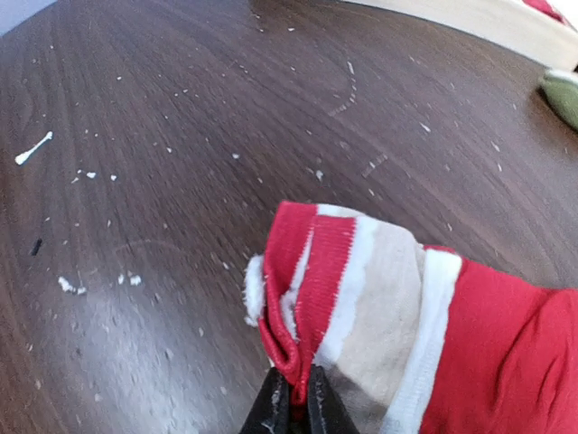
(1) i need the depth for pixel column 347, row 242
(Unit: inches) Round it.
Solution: Roughly 4 inches from the viewpoint.
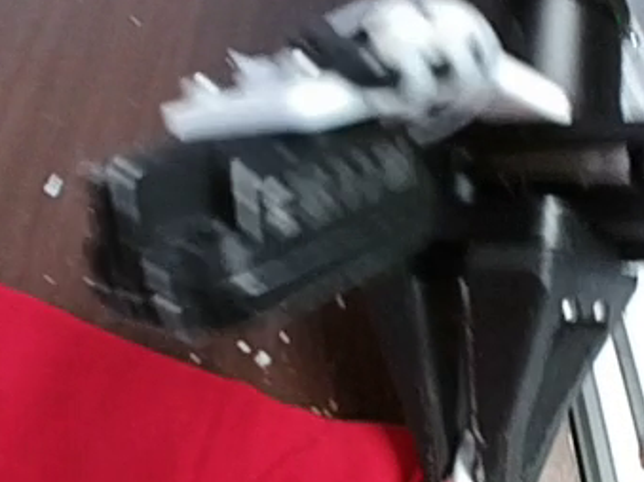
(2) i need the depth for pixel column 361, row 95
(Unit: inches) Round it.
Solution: Roughly 4 inches from the viewpoint.
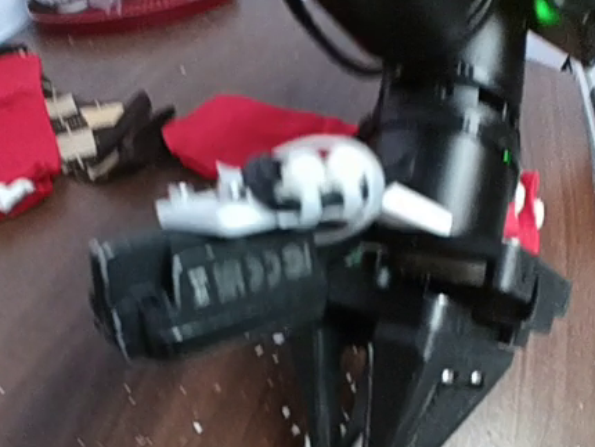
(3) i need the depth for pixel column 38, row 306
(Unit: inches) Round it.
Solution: Roughly 9 inches from the viewpoint.
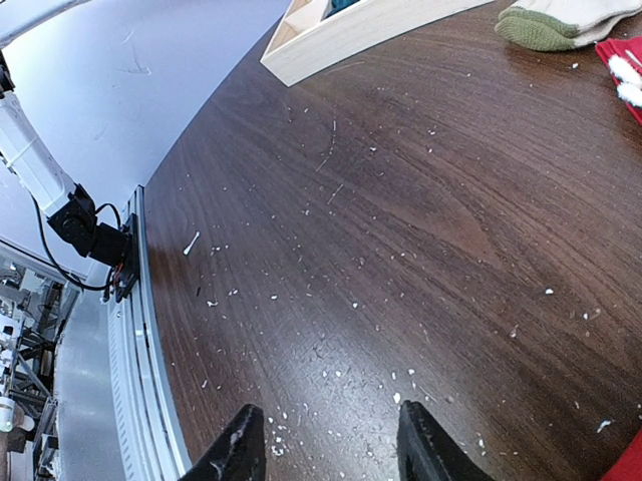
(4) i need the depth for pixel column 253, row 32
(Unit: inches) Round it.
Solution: Roughly 23 inches from the viewpoint.
